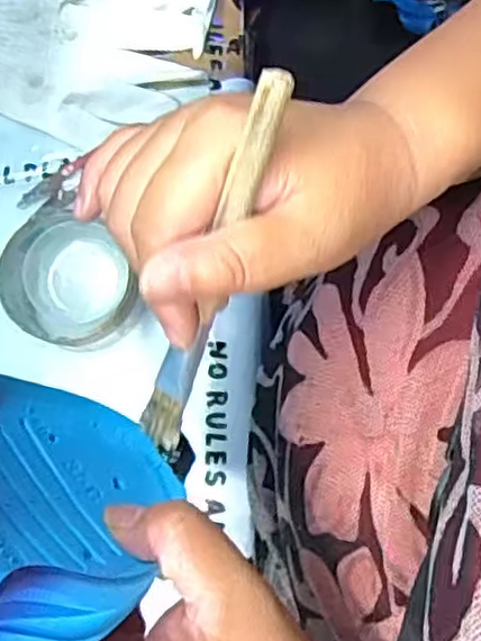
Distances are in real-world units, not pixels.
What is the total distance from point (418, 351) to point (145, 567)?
0.448 ft

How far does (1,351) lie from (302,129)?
337 millimetres

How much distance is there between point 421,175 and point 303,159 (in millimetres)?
57

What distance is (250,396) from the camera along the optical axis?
0.49 m

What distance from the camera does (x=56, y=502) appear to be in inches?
10.01

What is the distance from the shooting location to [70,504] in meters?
0.26

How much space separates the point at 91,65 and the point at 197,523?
0.37m

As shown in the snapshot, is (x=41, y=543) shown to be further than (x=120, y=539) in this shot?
No

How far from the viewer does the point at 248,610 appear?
0.25 meters

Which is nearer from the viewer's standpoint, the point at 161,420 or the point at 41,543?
the point at 41,543

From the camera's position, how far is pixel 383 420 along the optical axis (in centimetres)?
31.3

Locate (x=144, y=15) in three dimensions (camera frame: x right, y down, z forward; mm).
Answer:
(-70, -224, 515)

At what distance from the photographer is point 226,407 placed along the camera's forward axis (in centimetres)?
48.6

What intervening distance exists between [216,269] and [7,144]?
34.7cm

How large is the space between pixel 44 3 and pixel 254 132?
1.238 ft

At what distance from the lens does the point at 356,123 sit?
0.26m

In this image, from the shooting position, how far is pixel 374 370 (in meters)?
0.32

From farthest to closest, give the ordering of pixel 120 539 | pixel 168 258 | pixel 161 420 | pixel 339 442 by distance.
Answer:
pixel 339 442 → pixel 161 420 → pixel 120 539 → pixel 168 258

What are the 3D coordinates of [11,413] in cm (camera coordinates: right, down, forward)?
(-8.2, 3.2, 27.0)

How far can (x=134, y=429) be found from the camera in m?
0.31

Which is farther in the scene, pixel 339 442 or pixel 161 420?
pixel 339 442

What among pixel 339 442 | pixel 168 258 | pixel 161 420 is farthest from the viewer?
pixel 339 442

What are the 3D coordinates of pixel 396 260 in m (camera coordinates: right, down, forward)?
(0.073, -0.029, 0.337)
